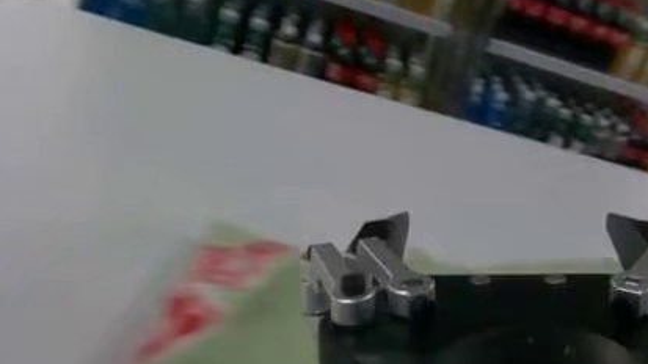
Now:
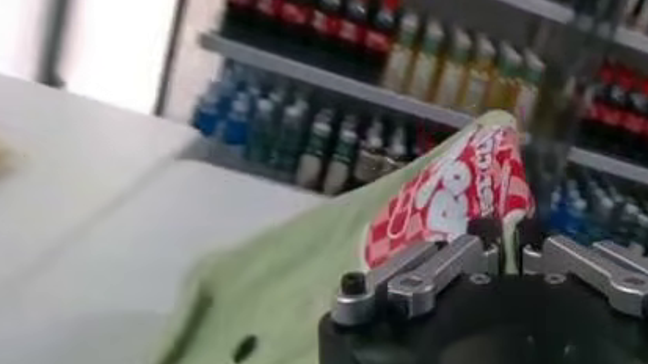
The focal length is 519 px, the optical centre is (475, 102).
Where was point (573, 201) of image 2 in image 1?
[495, 94]
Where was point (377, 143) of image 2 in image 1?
[292, 32]
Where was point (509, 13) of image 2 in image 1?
out of view
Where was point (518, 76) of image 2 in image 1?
out of view
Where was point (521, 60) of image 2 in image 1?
out of view
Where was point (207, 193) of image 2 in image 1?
[44, 26]
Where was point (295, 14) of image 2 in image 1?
out of view
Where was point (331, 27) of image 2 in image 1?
out of view
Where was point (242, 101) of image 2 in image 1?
out of view
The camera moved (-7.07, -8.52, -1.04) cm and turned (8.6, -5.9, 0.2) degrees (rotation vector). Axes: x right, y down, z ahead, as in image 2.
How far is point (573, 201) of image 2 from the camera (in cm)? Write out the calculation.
In image 1: (495, 94)
Lens distortion: small
Without the rotation = (495, 94) rotated by (-8.6, 5.9, -0.2) degrees = (550, 173)
Parallax in y = 173 - 201 = -28 px
Pixels from centre = 173 - 102 = 71 px
Depth = (focal length * move down - pixels from centre * move ahead) / parallax = (519 * (-8.52) - 71 * (-1.04)) / (-28) = (-4421.88 - (-73.84)) / (-28) = -4348.04 / (-28) = 155.3 cm
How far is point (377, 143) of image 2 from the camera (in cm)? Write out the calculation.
In image 1: (292, 32)
Lens distortion: small
Without the rotation = (292, 32) rotated by (-8.6, 5.9, -0.2) degrees = (351, 112)
Parallax in y = 112 - 143 = -31 px
Pixels from centre = 112 - 102 = 10 px
Depth = (focal length * move down - pixels from centre * move ahead) / parallax = (519 * (-8.52) - 10 * (-1.04)) / (-31) = (-4421.88 - (-10.4)) / (-31) = -4411.48 / (-31) = 142.3 cm
